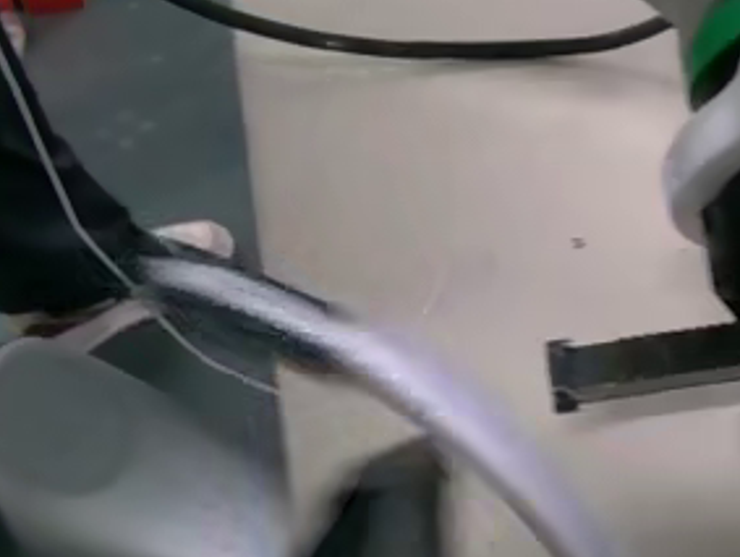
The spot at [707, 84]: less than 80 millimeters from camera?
nope

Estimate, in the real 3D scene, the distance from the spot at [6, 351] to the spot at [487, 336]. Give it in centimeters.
20.7 centimeters

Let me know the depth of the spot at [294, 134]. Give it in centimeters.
28.2 centimeters

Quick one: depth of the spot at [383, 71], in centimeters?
29.2 centimeters

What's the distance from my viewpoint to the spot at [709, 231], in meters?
0.158 meters

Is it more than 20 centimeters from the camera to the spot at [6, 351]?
yep

